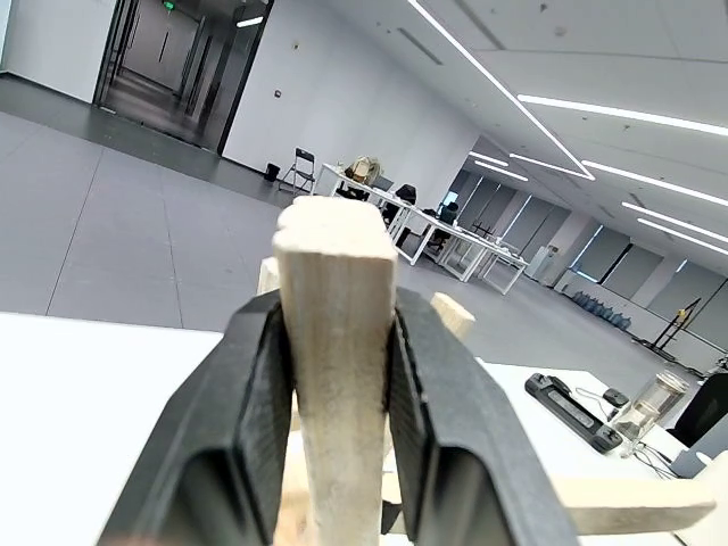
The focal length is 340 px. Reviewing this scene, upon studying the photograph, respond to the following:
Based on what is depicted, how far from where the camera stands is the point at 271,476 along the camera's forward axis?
0.066 meters

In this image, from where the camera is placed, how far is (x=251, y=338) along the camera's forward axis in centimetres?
6.6

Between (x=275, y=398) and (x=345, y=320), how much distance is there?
0.021 metres

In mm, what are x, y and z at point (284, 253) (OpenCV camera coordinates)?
(-13, -6, 65)

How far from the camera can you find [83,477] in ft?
0.858

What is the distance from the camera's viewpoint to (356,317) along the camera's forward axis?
7.1 cm

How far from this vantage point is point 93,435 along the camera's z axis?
29.2 cm

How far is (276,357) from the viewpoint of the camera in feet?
0.231

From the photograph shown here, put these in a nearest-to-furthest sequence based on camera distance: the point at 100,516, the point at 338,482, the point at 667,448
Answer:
1. the point at 338,482
2. the point at 100,516
3. the point at 667,448

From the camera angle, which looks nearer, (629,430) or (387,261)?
(387,261)

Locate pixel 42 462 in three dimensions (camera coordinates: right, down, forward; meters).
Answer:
(-0.236, 0.136, 0.256)

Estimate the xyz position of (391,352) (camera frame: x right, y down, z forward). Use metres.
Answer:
(0.008, 0.015, 0.074)

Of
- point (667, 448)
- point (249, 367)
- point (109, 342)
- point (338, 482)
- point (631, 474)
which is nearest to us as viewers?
point (249, 367)

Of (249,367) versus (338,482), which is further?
(338,482)

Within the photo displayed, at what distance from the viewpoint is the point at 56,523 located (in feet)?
0.749

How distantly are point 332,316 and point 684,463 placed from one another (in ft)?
3.759

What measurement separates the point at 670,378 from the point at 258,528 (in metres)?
1.028

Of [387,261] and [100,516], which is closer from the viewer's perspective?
[387,261]

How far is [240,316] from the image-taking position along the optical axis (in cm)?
7.2

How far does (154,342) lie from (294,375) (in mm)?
406

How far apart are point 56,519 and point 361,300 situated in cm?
30.6

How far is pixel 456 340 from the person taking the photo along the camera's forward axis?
66 millimetres

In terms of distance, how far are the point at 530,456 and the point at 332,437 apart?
50mm
